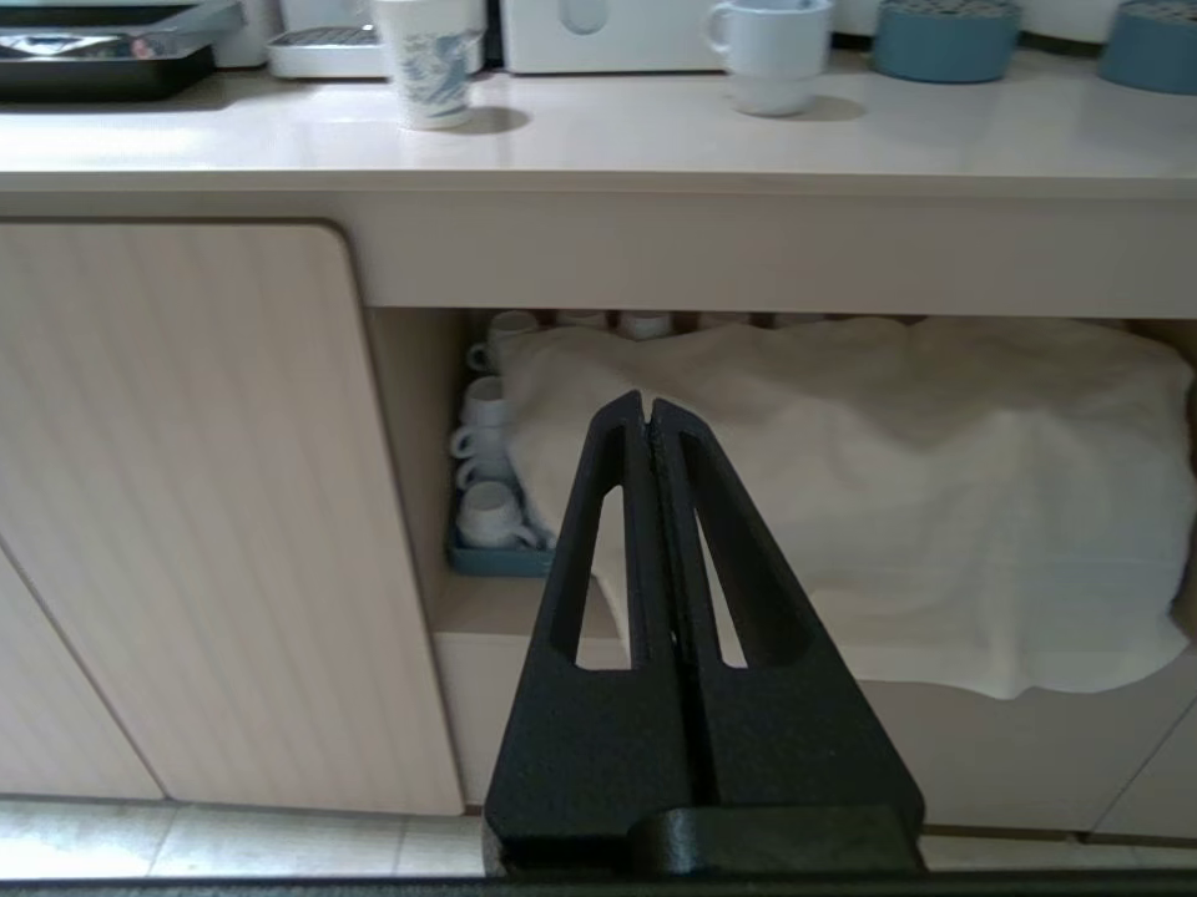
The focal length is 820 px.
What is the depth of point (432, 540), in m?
0.827
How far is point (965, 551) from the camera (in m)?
0.809
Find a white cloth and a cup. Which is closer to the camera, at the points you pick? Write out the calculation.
White cloth: pixel (960, 446), depth ≈ 78.9 cm
Cup: pixel (772, 57), depth ≈ 59.5 cm
Depths: 59.5 < 78.9
Closer: cup
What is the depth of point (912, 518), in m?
0.813
